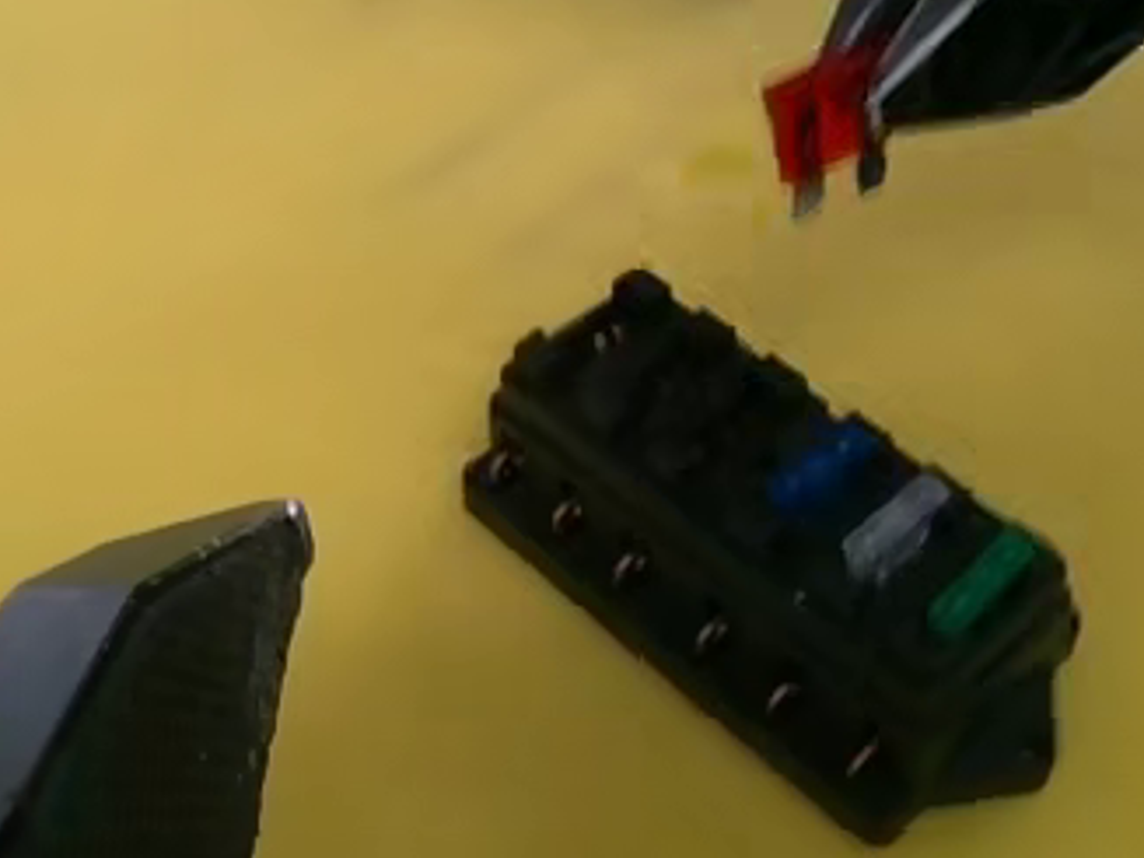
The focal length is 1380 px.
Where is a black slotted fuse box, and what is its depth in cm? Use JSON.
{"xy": [830, 597], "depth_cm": 18.0}
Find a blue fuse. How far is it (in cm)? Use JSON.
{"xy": [823, 471], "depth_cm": 19.1}
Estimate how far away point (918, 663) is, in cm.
17.2
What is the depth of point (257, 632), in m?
0.092
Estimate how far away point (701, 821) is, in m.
0.200
